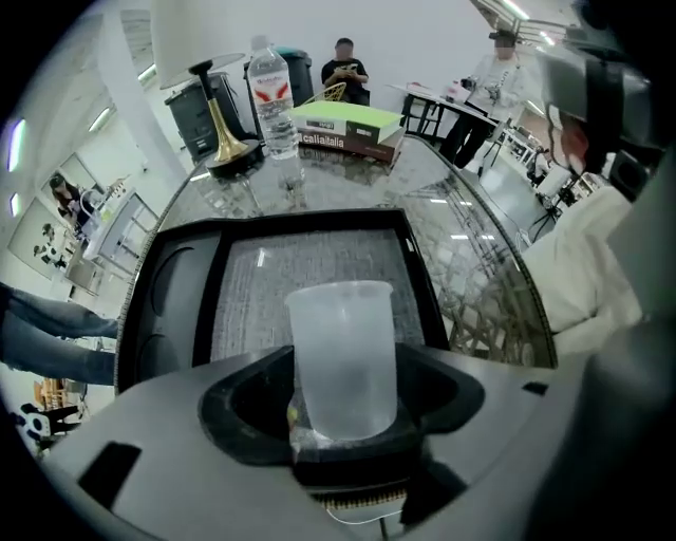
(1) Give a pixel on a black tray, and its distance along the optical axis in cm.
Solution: column 307, row 220, 16.0 centimeters
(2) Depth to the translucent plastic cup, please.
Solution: About 6.4 centimeters.
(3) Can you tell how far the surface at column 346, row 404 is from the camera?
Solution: Somewhere near 6.0 centimeters.
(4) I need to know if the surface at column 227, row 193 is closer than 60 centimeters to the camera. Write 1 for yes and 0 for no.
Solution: 1
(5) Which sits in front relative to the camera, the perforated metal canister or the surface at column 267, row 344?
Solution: This image doesn't seem to have a perforated metal canister in it.
